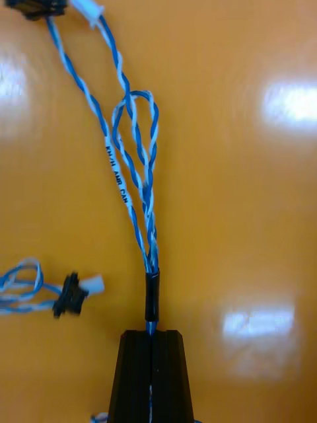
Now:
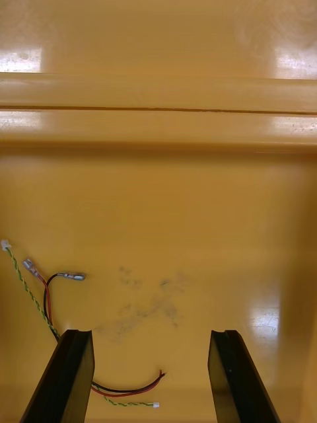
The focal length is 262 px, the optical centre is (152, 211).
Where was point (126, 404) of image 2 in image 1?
out of view
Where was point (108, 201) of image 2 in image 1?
out of view
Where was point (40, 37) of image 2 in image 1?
out of view
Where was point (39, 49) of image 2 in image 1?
out of view
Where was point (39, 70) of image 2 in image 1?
out of view
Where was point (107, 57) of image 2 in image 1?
out of view
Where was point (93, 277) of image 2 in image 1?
out of view
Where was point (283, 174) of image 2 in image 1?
out of view
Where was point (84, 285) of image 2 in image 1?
out of view
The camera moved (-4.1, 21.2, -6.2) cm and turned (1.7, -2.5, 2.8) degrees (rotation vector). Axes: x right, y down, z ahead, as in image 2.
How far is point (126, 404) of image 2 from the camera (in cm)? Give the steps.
Match in image 1: out of view, so can't triangulate
Depth: about 25.2 cm
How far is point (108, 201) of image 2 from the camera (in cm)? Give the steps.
Match in image 1: out of view, so can't triangulate
Depth: about 20.5 cm
